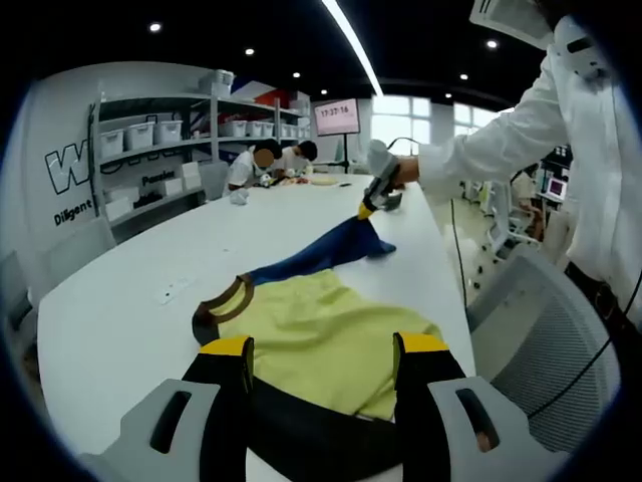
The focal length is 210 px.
1. Of the spot at pixel <355, 356> and the spot at pixel <483, 141>, is the latter farther from the camera? Return a boolean.
true
2. Which is farther away in this picture, the spot at pixel <240, 107> or the spot at pixel <188, 237>? Tell me briefly.
Probably the spot at pixel <240, 107>.
3. Tell me the distance between the camera and the spot at pixel <376, 119>. I need it in centimeters. Roughly is fine. Tell me briefly.
Around 473 centimeters.
